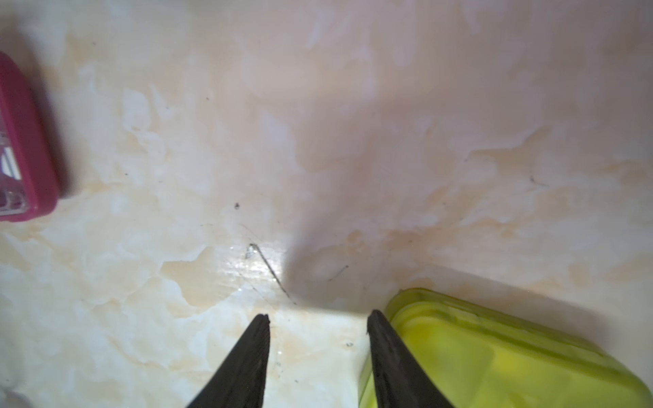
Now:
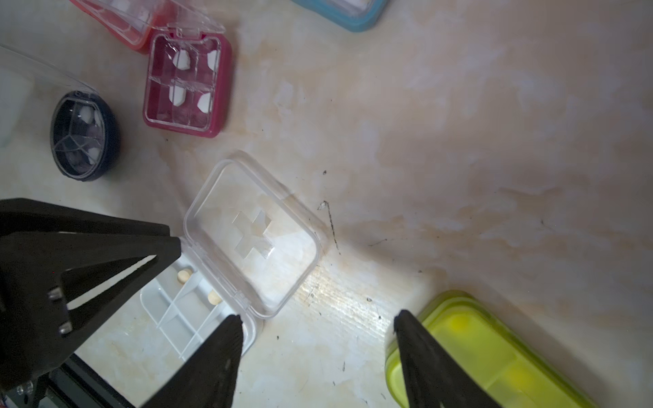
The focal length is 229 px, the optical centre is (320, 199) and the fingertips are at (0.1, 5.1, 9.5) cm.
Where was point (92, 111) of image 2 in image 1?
out of view
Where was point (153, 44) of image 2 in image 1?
out of view
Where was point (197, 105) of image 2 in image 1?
[4, 172]
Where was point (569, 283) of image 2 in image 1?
[578, 243]
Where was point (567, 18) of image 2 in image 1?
out of view
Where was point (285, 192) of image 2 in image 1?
[195, 250]
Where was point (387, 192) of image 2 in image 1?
[329, 204]
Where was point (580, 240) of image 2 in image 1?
[580, 187]
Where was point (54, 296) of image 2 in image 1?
out of view
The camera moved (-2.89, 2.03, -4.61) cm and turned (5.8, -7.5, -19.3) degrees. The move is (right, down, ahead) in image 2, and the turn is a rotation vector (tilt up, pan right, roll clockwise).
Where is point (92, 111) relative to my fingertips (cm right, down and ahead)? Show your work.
Match in image 1: out of view, so can't triangulate
Depth by eye ≈ 19.7 cm
Right of the camera ≈ -19.7 cm
Down from the camera ≈ -7.0 cm
Offset = (right, down, depth) − fingertips = (-19.7, -7.0, 19.7) − (0.1, 5.1, 9.5) = (-19.8, -12.1, 10.2) cm
Would closing now pinch that exact spot? no
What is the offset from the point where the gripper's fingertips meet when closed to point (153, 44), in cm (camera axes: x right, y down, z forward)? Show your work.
Match in image 1: out of view, so can't triangulate
Depth by eye ≈ 17.3 cm
Right of the camera ≈ -12.6 cm
Down from the camera ≈ -11.0 cm
Offset = (right, down, depth) − fingertips = (-12.6, -11.0, 17.3) − (0.1, 5.1, 9.5) = (-12.7, -16.1, 7.8) cm
Would closing now pinch that exact spot? no
